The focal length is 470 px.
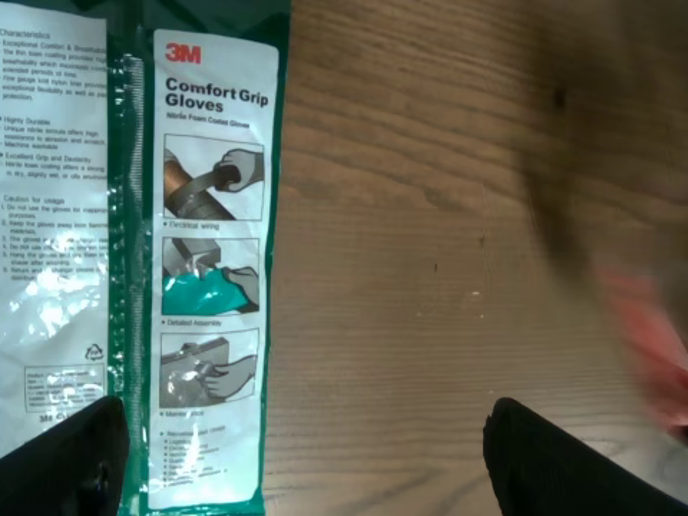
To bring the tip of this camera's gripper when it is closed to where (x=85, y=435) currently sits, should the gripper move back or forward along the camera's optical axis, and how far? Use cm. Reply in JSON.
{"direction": "back", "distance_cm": 1.7}

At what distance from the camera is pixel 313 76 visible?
9.83 inches

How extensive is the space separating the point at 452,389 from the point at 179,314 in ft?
0.638

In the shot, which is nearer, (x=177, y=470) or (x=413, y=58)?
(x=177, y=470)

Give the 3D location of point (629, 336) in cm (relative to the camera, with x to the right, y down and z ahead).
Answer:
(22.7, 6.2, 39.0)

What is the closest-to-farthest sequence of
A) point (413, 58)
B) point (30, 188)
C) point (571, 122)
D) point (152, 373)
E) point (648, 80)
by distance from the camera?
point (30, 188)
point (152, 373)
point (413, 58)
point (571, 122)
point (648, 80)

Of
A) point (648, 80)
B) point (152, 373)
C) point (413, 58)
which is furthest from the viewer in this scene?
point (648, 80)

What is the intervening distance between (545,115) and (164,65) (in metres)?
0.242

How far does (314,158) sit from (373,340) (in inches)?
4.60

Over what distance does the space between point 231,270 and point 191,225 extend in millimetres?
30

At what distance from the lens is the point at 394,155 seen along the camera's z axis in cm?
27.8

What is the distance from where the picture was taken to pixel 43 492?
0.213 ft

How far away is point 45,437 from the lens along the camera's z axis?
7.0 centimetres

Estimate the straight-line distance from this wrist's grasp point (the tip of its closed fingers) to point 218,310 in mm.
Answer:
145

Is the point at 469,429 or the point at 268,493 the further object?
the point at 469,429

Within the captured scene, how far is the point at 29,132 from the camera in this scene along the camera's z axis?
0.619 feet

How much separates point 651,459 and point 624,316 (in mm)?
148

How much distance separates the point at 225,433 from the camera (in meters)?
0.244

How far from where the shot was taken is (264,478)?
0.277 m

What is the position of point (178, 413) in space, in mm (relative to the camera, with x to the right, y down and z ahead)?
(-84, 79, 229)

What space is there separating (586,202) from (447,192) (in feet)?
0.391

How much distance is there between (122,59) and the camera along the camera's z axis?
0.196 m

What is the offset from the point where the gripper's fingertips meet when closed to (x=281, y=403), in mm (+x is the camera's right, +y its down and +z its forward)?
(-28, 52, 179)

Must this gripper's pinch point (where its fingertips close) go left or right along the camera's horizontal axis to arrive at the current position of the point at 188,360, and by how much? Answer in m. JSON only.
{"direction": "left", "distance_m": 0.069}

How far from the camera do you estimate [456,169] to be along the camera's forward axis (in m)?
0.297

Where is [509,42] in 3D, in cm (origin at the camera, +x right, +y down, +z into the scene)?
(10.2, -13.4, 29.8)
